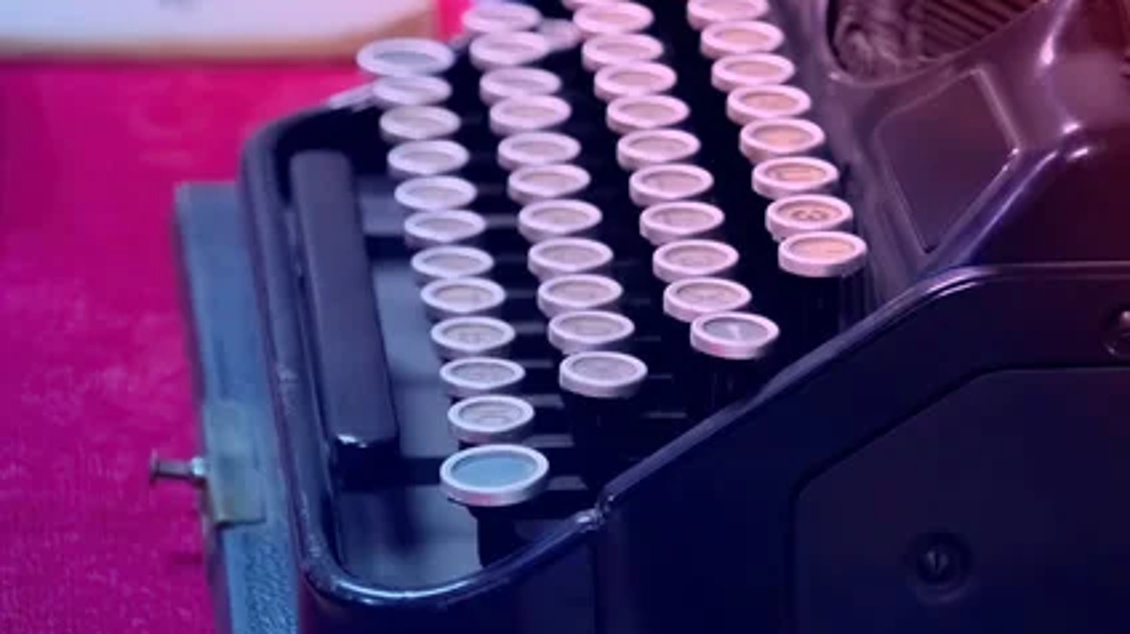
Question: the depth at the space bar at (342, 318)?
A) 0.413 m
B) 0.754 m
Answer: B

